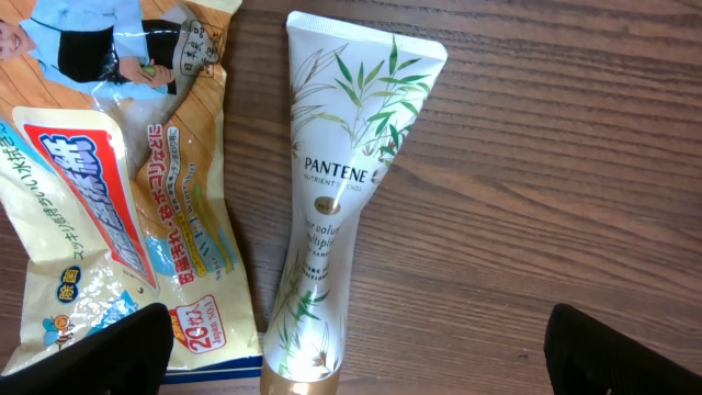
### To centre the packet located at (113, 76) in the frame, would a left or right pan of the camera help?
left

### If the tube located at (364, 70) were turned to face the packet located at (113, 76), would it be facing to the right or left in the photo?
left

